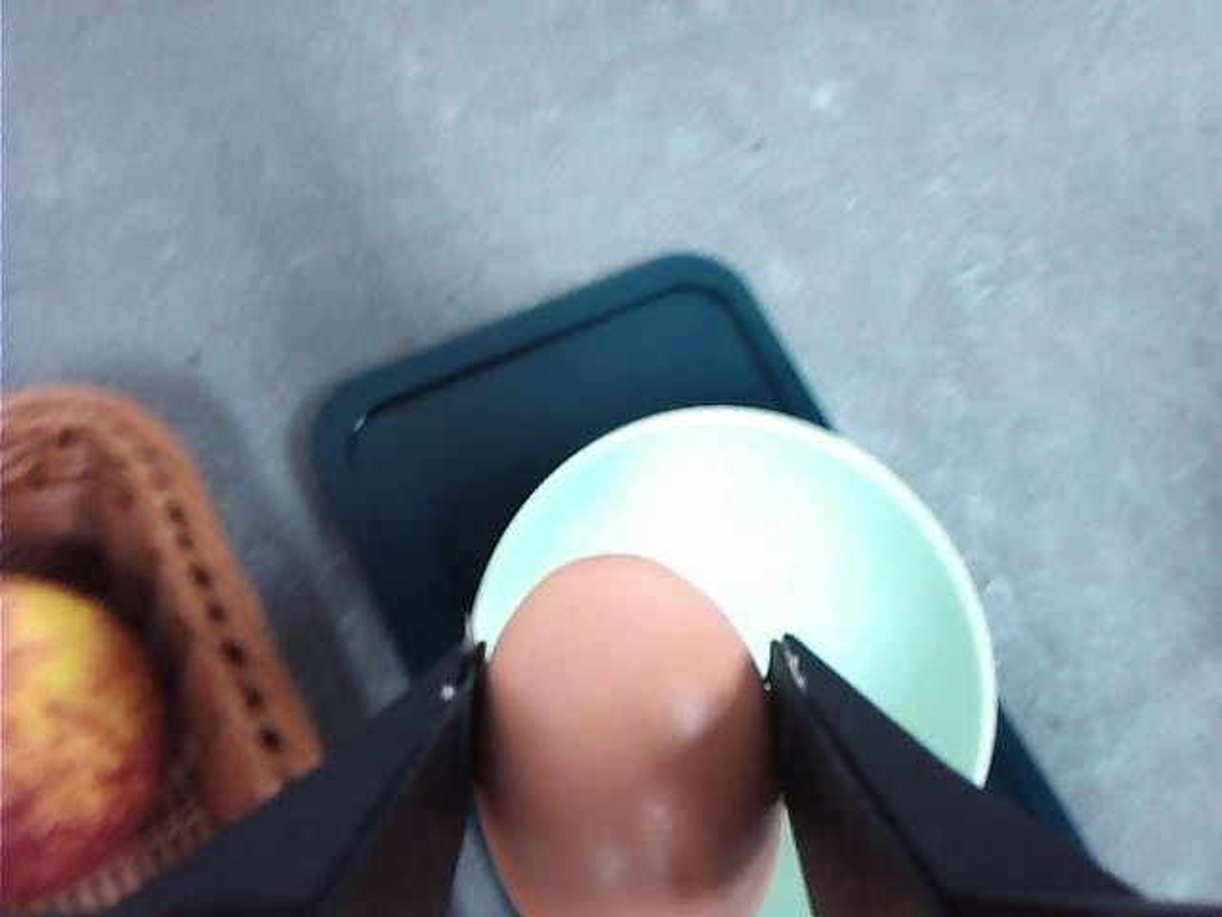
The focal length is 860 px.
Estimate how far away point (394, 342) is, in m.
0.303
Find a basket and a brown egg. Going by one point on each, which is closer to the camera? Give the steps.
Basket: at (107, 516), depth ≈ 22.3 cm
Brown egg: at (631, 801), depth ≈ 10.6 cm
Comparison: 10.6 < 22.3
Closer to the camera: brown egg
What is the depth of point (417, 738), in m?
0.097
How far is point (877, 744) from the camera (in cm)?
9.5
